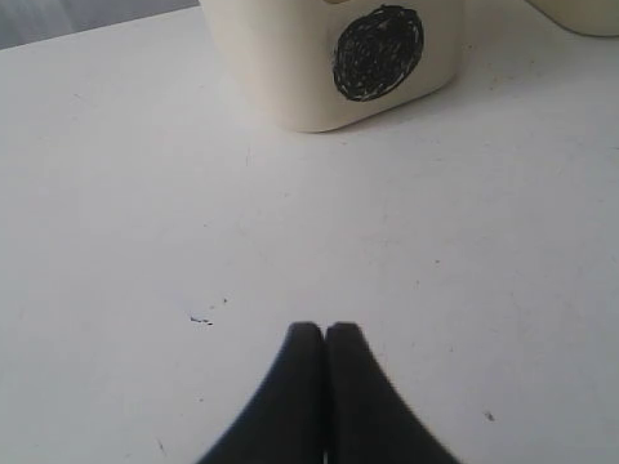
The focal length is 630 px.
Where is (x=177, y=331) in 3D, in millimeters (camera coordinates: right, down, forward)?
(-70, 53, 343)

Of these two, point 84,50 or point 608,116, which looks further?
point 84,50

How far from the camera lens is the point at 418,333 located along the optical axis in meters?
0.314

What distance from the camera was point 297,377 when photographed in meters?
0.095

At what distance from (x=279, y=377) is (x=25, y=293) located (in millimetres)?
339

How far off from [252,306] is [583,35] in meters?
0.354

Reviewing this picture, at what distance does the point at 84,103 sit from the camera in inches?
22.41

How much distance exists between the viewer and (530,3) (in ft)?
1.813

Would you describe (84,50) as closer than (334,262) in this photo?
No

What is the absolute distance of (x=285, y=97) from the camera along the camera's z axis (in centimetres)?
44.1

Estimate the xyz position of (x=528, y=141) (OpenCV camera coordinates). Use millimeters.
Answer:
(144, -60, 417)

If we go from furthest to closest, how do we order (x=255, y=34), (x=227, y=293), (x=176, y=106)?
1. (x=176, y=106)
2. (x=255, y=34)
3. (x=227, y=293)

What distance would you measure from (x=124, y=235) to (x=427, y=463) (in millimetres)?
368

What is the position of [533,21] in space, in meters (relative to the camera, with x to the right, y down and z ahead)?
(0.192, -0.181, 0.538)

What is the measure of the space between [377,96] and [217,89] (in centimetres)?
16.3

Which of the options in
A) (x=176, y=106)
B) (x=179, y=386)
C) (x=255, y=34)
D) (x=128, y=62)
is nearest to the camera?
(x=179, y=386)

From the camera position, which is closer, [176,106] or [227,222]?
[227,222]

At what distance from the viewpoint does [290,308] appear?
1.122 ft

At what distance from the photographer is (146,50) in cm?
63.3

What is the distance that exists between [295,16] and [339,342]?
1.037ft

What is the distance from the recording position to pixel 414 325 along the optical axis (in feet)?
1.045

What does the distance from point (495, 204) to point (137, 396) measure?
225mm

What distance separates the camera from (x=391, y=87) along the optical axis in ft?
1.481
